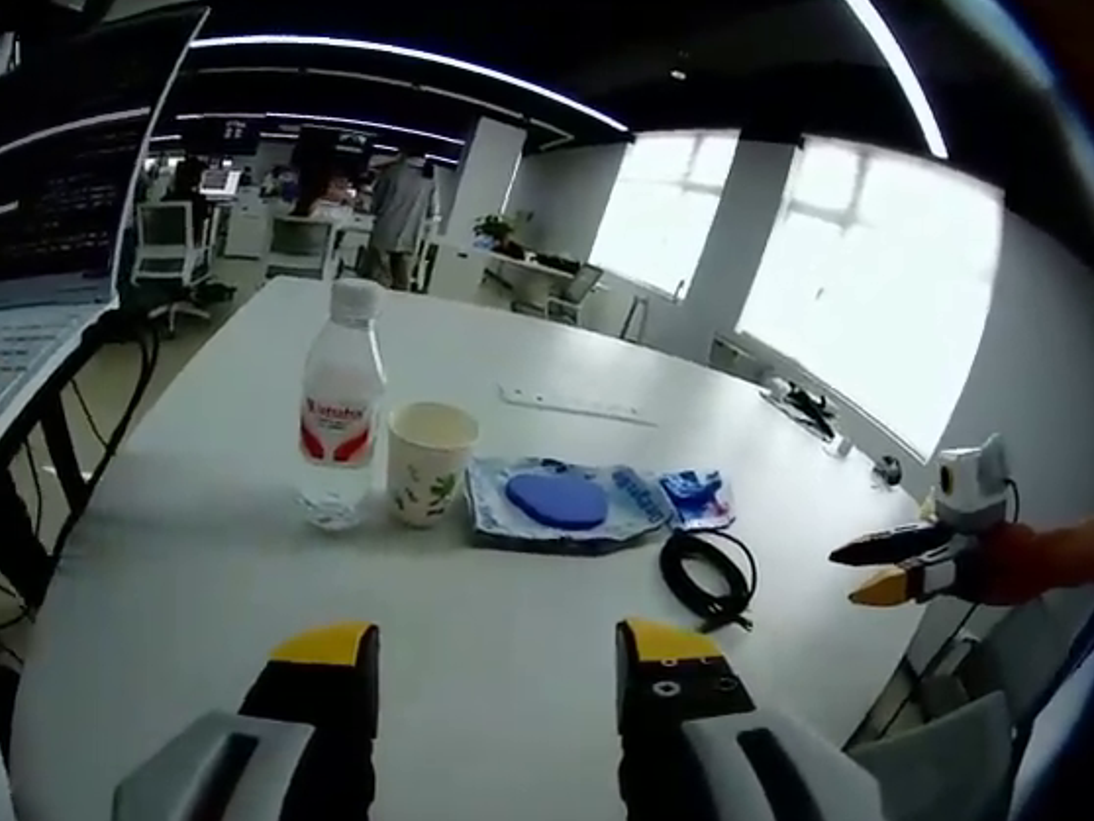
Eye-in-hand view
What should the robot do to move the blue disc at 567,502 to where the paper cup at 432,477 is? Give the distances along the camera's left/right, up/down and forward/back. Left 11.1 centimetres / up 3.2 centimetres / back 9.8 centimetres.
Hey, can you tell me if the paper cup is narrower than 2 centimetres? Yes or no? No.
